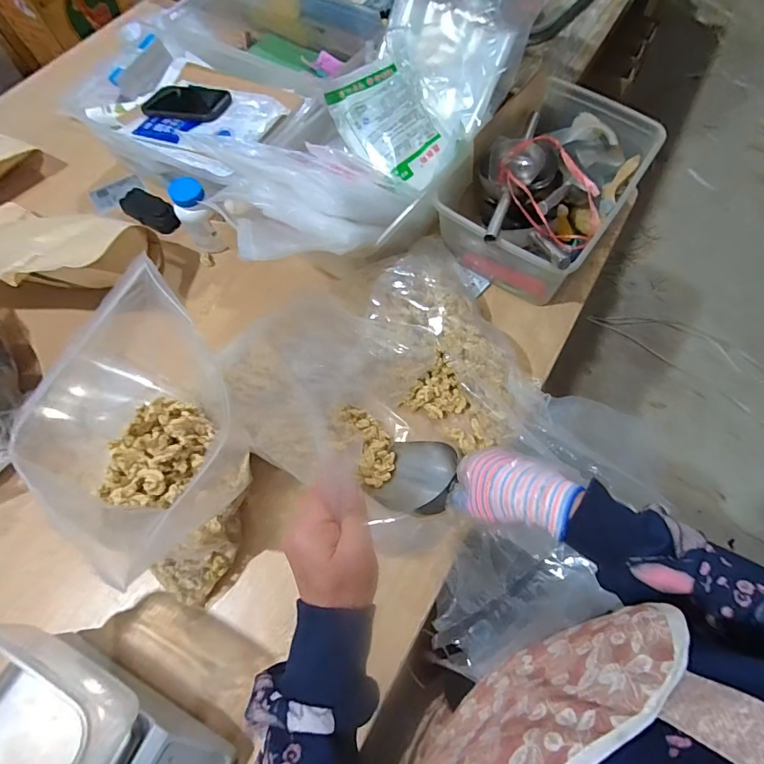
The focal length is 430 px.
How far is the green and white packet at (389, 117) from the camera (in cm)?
72.1
